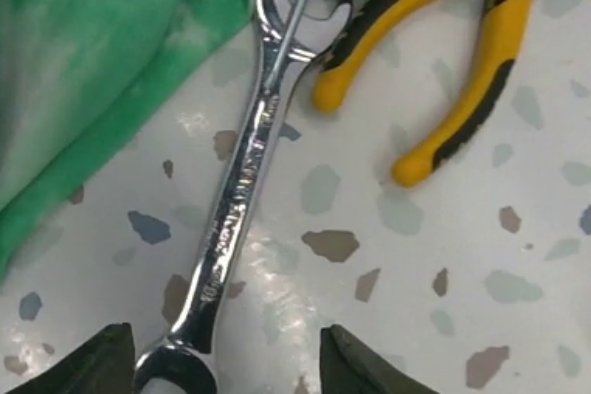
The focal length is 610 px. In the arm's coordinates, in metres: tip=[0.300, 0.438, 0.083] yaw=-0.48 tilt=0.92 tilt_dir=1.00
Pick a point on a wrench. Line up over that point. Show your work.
Wrench: pixel (180, 359)
Spot straight below the gripper: (205, 322)
Gap right in the image ~ -0.008 m
Gap up in the image ~ -0.012 m
Image right, in the arm's axes = (cos(yaw), sin(yaw)) = (cos(-0.48), sin(-0.48)) = (0.887, -0.462)
Image up, in the arm's axes = (-sin(yaw), cos(yaw)) = (0.462, 0.887)
Move = gap right * image right + gap up * image up = -0.008 * (0.887, -0.462) + (-0.012) * (0.462, 0.887) = (-0.013, -0.007) m
Target = tip + move = (0.300, 0.438) + (-0.013, -0.007) = (0.287, 0.431) m
Length of the move = sqrt((-0.013)**2 + (-0.007)**2) = 0.015 m
Lined up to begin with (within 0.02 m)? 0.015 < 0.02, so yes
